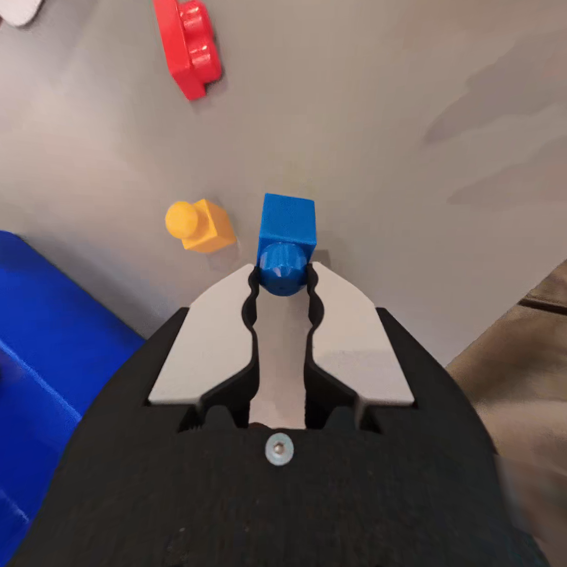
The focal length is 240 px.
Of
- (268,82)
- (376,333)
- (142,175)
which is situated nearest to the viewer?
(376,333)

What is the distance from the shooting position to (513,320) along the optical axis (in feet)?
0.790

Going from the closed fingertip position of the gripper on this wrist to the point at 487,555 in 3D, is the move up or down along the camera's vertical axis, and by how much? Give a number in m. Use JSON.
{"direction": "down", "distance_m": 0.052}

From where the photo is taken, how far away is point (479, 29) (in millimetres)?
173

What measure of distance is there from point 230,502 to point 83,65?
0.392 metres

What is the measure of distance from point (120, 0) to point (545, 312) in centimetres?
51.3

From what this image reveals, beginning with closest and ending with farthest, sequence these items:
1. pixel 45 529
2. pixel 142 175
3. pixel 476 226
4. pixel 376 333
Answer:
pixel 45 529 < pixel 376 333 < pixel 476 226 < pixel 142 175

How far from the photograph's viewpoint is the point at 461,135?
179 mm

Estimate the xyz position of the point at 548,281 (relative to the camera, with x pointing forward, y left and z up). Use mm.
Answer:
(223, -249, 2)

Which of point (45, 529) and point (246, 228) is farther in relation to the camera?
point (246, 228)

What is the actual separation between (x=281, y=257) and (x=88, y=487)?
0.099m

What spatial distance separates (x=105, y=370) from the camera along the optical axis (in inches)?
7.05

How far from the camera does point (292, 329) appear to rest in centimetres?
21.5

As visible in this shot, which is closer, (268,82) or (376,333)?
(376,333)

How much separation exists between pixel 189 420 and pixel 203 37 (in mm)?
272

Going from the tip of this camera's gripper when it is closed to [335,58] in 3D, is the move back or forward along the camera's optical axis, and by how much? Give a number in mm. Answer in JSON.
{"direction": "forward", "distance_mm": 52}

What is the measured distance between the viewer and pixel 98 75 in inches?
9.67

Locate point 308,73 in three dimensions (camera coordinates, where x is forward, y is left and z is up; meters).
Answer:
(0.201, -0.021, 0.177)

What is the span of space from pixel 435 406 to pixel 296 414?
0.602 ft

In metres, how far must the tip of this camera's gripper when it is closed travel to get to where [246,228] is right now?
0.093

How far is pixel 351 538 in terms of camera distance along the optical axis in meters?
0.038

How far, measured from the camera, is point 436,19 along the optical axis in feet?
0.585

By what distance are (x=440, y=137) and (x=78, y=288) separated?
0.368 meters

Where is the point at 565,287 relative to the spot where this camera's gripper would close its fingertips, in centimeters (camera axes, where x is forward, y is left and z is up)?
(7.3, -25.7, -1.3)

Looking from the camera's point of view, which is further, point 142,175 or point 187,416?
point 142,175

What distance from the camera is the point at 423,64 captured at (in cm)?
18.2

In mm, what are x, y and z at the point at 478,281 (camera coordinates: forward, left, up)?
(181, -148, 1)
